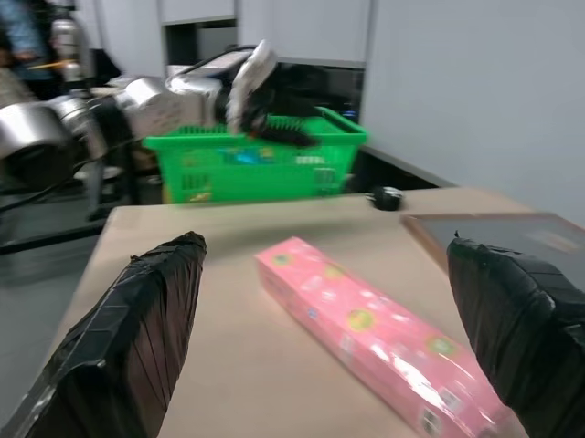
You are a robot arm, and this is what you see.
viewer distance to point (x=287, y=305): 358 mm
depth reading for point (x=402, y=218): 580 mm
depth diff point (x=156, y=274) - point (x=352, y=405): -196 mm
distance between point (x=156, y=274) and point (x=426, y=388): 234 mm
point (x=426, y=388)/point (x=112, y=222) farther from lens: point (x=112, y=222)
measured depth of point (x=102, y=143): 356 mm
